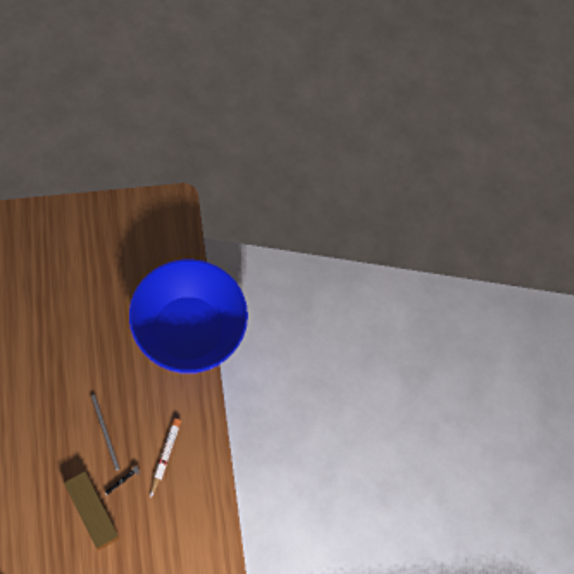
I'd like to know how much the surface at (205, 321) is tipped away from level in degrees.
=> 0
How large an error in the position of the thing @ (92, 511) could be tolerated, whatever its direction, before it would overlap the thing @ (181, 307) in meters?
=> 0.131
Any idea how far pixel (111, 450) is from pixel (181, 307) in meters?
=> 0.175
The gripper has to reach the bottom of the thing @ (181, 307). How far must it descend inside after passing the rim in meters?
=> 0.046
